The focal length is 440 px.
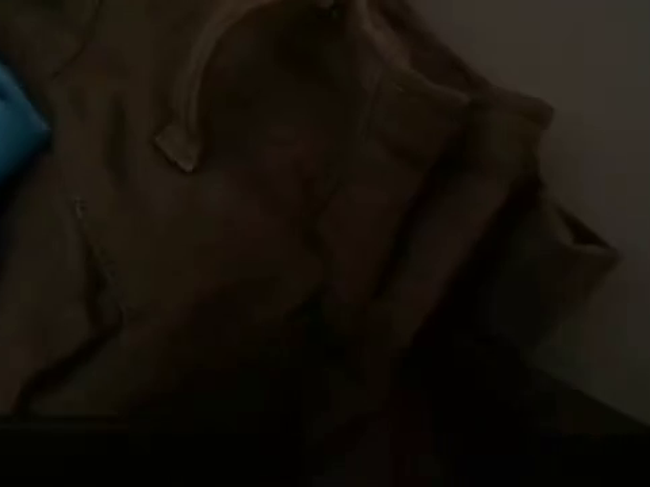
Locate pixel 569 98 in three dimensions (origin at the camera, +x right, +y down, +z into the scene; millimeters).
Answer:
(58, -35, 104)

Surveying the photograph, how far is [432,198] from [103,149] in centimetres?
9.8

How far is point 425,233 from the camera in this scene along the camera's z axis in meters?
0.099

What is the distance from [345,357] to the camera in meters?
0.101

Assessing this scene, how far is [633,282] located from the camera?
0.318 ft

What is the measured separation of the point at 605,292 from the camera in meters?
0.099

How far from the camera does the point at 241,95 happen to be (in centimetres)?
11.7

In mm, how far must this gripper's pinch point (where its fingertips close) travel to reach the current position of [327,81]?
62

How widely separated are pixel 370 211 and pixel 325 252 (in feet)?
0.046

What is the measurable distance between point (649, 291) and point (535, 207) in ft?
0.103

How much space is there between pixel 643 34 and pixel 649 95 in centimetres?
1.4

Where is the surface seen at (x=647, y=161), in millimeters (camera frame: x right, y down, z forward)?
(72, -18, 97)

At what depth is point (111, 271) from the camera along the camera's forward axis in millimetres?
123

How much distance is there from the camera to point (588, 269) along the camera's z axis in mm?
93

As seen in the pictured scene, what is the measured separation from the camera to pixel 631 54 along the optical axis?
10.0 cm

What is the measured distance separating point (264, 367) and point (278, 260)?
3.9 cm

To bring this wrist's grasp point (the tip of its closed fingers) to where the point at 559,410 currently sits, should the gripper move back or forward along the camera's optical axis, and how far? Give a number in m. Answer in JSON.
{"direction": "back", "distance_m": 0.051}

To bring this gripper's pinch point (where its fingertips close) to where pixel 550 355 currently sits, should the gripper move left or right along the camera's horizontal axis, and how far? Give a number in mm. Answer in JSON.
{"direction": "right", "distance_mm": 41}

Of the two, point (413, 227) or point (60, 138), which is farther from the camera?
point (60, 138)

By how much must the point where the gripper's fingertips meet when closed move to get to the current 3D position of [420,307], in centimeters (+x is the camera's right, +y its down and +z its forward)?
(1.0, -0.5, -1.2)

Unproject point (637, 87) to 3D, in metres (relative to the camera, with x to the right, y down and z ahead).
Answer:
(0.071, -0.035, 0.099)

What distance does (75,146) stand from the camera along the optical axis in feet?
0.446

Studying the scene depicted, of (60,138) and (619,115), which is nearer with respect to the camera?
(619,115)

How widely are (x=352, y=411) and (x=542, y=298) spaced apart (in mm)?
50
